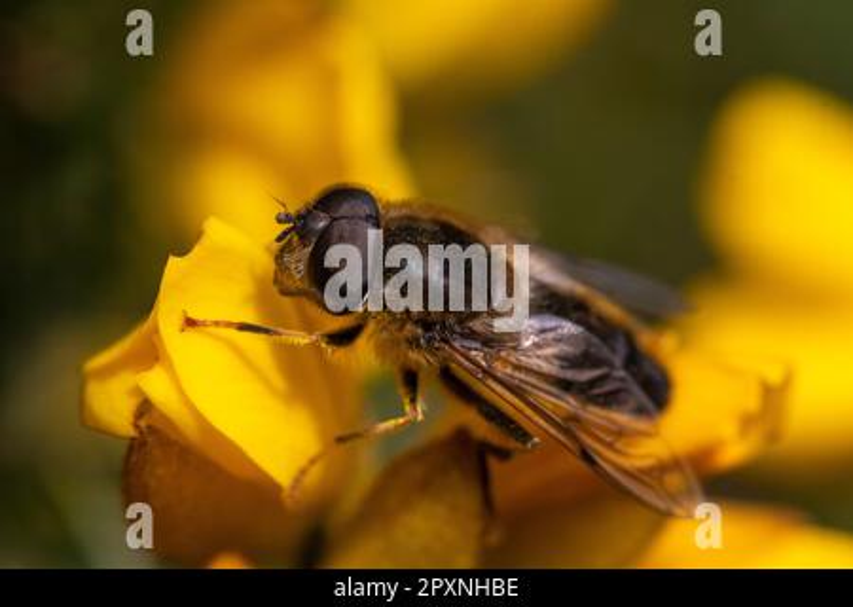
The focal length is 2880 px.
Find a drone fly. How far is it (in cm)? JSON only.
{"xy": [488, 365], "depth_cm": 8.6}
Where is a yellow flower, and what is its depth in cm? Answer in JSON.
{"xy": [220, 406], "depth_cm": 8.1}
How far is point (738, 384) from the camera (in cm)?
8.8
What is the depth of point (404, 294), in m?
0.09
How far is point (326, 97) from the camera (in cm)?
9.8
